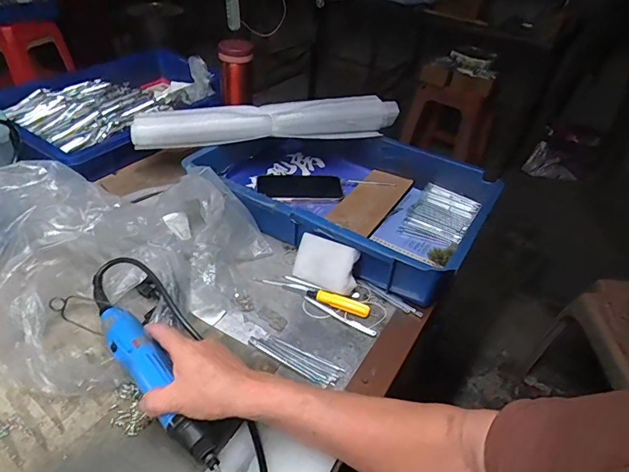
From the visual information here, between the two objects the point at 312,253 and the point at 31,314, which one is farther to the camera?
the point at 312,253

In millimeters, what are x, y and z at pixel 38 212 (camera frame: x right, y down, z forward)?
(-304, -26, 460)

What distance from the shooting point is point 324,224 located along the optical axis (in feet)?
1.756

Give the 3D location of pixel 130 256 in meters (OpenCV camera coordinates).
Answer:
(-0.221, 0.025, 0.503)

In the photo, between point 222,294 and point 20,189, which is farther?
point 222,294

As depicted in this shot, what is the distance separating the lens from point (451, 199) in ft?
2.254

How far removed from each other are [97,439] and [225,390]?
5.71 inches

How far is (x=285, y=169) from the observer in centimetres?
76.3

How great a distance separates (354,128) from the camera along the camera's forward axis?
0.712 m

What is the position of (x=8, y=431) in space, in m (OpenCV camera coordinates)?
(-0.286, 0.183, 0.391)

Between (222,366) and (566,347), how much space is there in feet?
3.425

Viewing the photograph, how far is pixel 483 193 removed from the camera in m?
0.658

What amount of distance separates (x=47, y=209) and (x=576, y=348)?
1.198 m

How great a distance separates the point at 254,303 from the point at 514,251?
101.8cm

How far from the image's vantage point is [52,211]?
46.7cm

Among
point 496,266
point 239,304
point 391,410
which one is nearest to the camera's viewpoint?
point 391,410

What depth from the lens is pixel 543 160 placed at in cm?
160.9

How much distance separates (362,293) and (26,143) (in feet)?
1.805

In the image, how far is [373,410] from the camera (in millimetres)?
348

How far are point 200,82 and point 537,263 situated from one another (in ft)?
3.527

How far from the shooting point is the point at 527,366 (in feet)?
3.763

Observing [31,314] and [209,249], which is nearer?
[31,314]

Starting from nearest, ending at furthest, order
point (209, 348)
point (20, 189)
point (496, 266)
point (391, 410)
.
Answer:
point (391, 410) < point (209, 348) < point (20, 189) < point (496, 266)
